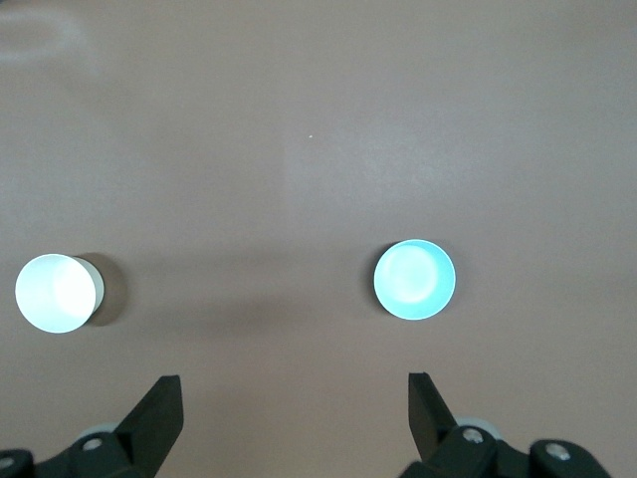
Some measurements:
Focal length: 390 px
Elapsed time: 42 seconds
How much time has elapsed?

42 seconds

How far back from the lens is the point at column 165, row 148 in centimetres? Answer in a sentence.

The distance from the camera to the point at column 165, row 148 comes out to 59.1 cm.

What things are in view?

White cup-like object, turquoise cup-like object, black gripper fingers, greyish surface

Depth of the point at column 415, row 280 from the viewer in centimetres? Answer in a sentence.

In camera coordinates, the point at column 415, row 280 has a depth of 59.8 cm.

Checking: how far is the point at column 57, row 66 from the point at column 415, row 280 in centimetres? Answer in a sentence.

Measured in 3D, the distance from the point at column 57, row 66 to the point at column 415, row 280 is 64.0 cm.

So how far away from us is the point at column 382, row 265 in this picture in centimetres? Answer in a sentence.

Judging by eye, the point at column 382, row 265 is 59.0 cm from the camera.

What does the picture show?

Two round, cup-like objects, one white and one light turquoise, sit apart on a plain greyish surface, with black gripper fingers at the bottom edge.

